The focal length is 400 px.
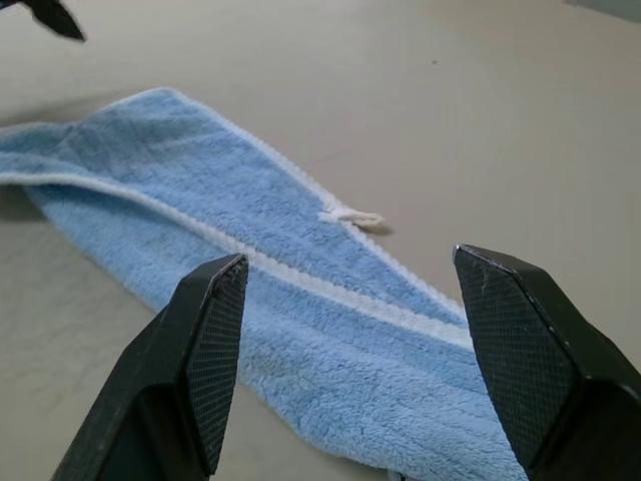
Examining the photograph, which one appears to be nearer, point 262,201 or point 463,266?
point 463,266

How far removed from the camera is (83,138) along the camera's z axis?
0.312m

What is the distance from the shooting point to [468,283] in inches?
3.84

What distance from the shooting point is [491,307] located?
8.4 centimetres

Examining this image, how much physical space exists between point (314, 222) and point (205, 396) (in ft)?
0.631

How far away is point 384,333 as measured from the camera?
7.65 inches

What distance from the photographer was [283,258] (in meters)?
0.234

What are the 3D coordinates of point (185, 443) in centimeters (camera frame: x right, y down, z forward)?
(-2.1, 3.3, 6.4)

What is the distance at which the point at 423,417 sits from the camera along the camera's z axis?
6.36 inches

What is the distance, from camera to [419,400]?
16.8 centimetres

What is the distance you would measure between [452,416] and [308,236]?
5.03 inches

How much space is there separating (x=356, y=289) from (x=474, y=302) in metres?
0.124

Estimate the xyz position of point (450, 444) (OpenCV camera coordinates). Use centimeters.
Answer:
(5.3, 8.0, 15.4)

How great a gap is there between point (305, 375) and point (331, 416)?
0.022 metres

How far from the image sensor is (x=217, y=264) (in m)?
0.091

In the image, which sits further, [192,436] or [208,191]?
[208,191]

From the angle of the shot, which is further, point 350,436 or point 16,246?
point 16,246

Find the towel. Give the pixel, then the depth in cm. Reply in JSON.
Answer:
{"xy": [255, 272], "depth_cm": 22.6}
